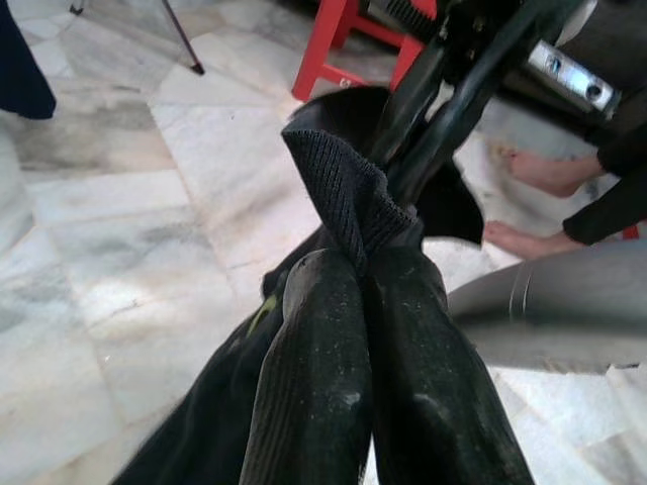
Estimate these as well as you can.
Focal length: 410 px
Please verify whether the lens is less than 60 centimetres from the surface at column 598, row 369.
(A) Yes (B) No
A
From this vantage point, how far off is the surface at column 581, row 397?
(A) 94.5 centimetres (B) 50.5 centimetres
A
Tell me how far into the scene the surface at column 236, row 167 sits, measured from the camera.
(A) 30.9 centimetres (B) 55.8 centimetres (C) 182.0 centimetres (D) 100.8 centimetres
D
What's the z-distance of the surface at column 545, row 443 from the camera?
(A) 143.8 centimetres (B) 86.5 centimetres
B
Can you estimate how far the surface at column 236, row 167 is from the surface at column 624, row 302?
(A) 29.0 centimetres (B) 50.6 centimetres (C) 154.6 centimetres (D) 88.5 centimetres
D
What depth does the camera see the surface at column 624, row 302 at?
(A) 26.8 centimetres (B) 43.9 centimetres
A
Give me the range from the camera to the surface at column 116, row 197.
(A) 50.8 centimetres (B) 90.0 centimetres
B
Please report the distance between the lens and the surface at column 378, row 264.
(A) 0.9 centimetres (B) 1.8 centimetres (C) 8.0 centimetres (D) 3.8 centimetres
C
